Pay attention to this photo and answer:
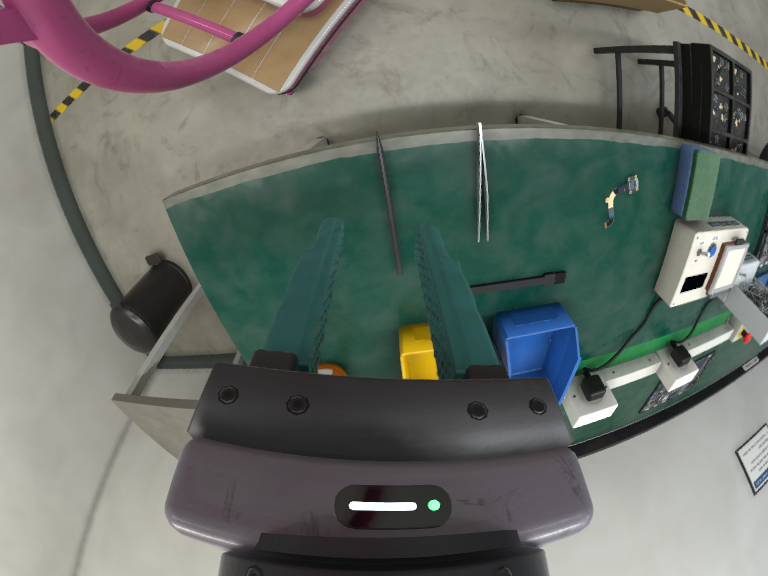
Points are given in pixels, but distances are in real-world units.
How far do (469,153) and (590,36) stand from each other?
42.53 inches

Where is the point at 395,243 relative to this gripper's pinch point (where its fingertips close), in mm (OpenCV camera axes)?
(14, -15, 135)

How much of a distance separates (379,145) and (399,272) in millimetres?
134

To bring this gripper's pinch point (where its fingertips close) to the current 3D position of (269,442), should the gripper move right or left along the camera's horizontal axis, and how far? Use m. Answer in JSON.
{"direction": "left", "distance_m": 0.019}

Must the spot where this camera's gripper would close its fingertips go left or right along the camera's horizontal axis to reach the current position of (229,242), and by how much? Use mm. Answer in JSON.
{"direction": "left", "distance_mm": 166}

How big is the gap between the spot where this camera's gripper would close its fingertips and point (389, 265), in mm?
156

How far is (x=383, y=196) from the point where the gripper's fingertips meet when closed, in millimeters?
126

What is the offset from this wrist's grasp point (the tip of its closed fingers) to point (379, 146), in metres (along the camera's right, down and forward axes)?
(-0.002, -0.094, 0.080)

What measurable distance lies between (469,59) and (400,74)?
0.230 m

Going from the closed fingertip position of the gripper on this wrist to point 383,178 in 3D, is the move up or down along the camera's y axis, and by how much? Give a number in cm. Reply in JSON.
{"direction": "up", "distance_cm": 6.9}

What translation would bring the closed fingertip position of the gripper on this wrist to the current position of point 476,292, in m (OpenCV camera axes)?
(0.107, 0.034, 0.170)

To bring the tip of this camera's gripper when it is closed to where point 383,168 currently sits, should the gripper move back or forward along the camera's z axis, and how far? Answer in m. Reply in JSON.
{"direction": "forward", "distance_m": 0.091}

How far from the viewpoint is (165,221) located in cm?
104.4

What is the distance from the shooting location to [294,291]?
0.103 m

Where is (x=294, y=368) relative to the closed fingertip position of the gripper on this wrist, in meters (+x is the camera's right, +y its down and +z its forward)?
(-0.021, 0.050, -0.092)

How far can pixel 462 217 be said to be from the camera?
0.952 ft

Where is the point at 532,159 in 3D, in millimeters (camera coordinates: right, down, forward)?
(143, -124, 253)

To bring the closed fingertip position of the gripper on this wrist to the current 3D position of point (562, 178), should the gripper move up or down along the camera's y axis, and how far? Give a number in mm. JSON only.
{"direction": "up", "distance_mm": 83}

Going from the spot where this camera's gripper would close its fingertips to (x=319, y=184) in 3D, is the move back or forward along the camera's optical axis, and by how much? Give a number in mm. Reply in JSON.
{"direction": "forward", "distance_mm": 104}

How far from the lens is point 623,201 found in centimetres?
27.1
